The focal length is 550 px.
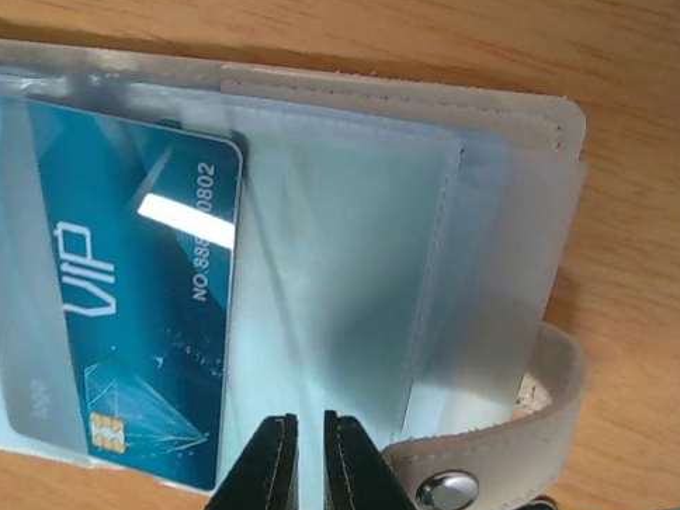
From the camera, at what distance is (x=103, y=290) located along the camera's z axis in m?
0.101

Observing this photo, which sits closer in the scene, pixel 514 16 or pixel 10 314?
pixel 514 16

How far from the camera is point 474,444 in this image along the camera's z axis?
0.082 meters

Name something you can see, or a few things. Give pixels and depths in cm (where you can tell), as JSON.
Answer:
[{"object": "teal VIP card", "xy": [129, 311], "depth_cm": 10.3}, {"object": "empty clear sleeves", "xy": [353, 269]}, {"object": "clasp strap", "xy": [521, 455], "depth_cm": 8.7}]

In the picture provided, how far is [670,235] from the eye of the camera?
3.73 inches

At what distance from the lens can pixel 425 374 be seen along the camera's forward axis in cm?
10.0

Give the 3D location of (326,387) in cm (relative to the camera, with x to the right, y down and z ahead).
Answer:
(-0.3, 2.5, 10.5)

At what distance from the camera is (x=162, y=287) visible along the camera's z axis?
99 millimetres

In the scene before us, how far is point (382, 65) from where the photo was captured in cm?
8.8

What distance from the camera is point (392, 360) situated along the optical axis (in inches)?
3.91

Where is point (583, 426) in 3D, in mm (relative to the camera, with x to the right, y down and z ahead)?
(50, 35, 117)

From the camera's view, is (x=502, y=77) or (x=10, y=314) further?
(x=10, y=314)

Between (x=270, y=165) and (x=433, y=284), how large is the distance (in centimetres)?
3.3

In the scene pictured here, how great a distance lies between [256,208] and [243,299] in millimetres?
18

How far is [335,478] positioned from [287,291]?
0.108ft

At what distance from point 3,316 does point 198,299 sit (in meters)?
0.045

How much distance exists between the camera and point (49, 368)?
113 millimetres
